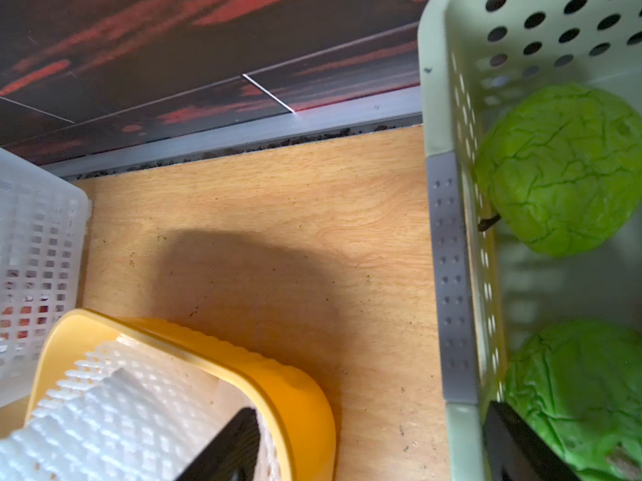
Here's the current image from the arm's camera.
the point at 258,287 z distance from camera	25.3 cm
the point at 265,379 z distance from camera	17.5 cm
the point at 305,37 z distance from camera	18.7 cm
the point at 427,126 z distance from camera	10.8 cm
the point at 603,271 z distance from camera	13.4 cm
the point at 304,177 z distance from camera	24.5 cm
